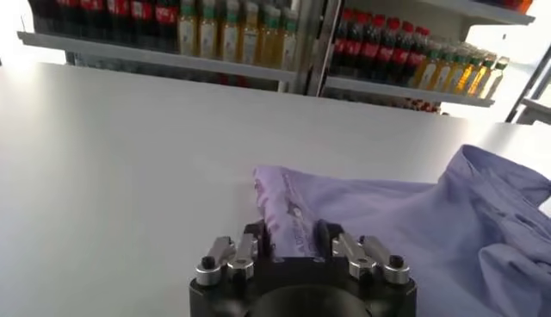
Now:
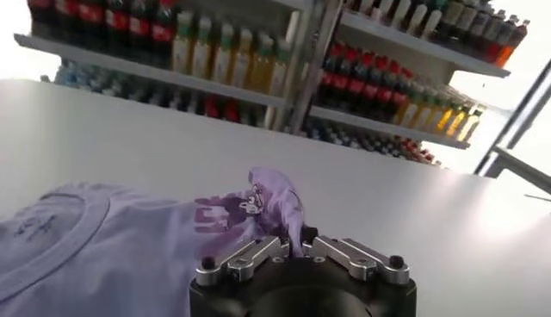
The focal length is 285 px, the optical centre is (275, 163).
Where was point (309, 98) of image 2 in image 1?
[323, 68]
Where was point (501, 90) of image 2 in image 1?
[520, 42]
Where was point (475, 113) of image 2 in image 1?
[498, 66]
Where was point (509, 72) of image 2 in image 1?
[533, 18]
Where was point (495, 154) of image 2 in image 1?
[523, 107]
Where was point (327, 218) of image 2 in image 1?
[377, 172]
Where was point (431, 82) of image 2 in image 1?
[447, 40]
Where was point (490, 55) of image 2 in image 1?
[510, 1]
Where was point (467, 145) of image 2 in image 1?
[491, 102]
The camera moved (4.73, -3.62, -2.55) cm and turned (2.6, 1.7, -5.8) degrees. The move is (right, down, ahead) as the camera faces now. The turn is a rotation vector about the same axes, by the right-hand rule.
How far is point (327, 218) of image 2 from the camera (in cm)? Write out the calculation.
Same point in image 1: (377, 172)
Lens distortion: small
Without the rotation = (377, 172) rotated by (-2.6, -1.7, 5.8) degrees = (366, 195)
Parallax in x = 366 - 327 = 39 px
Pixels from centre = 366 - 275 = 91 px
Depth = (focal length × move right - pixels from centre × move ahead) / parallax = (285 × 4.73 - 91 × (-2.55)) / 39 = (1348.05 - (-232.05)) / 39 = 1580.1 / 39 = 40.5 cm
